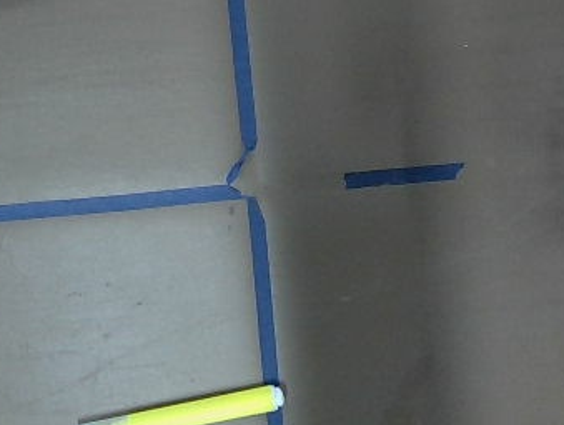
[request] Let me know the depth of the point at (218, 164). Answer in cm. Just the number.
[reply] 47
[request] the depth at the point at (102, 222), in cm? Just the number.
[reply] 48
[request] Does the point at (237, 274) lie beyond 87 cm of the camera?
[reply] nope
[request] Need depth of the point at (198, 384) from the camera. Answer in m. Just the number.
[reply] 0.50
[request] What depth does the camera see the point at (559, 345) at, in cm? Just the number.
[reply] 50
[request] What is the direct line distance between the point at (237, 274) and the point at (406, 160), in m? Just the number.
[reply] 0.13
